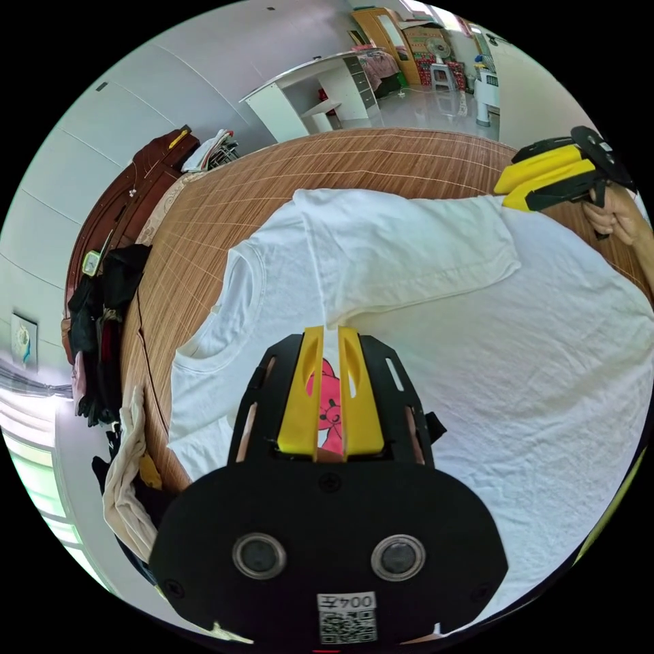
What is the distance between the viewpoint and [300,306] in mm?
243

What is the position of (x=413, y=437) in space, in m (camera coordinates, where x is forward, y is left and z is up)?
(0.063, -0.032, -0.040)

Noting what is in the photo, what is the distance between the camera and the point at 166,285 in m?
0.511

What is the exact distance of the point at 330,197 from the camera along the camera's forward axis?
25.0cm

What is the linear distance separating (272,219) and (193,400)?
1.179 feet

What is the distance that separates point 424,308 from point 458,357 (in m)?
0.060

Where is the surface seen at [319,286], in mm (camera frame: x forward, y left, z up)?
(238, 12, 58)

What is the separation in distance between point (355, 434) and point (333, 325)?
15.8cm

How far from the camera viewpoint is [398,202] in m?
0.201

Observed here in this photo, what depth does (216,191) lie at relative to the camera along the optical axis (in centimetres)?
55.2

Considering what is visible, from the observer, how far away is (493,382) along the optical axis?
5.36 inches

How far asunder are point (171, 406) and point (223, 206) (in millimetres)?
567

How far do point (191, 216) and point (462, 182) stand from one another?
927mm

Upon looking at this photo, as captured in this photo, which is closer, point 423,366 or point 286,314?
point 423,366

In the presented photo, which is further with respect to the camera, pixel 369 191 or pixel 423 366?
pixel 369 191

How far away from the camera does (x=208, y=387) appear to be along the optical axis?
27.6 centimetres

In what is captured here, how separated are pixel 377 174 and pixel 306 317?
0.882ft

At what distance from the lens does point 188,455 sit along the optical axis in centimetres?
25.3

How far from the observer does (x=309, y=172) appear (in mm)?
321

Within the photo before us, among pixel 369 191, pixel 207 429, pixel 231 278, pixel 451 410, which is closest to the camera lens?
pixel 451 410

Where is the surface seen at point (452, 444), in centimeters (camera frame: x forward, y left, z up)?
(13.9, -11.4, -10.4)

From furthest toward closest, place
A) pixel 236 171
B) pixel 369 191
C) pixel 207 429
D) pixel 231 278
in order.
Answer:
pixel 236 171, pixel 231 278, pixel 207 429, pixel 369 191

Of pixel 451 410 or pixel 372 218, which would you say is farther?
pixel 372 218
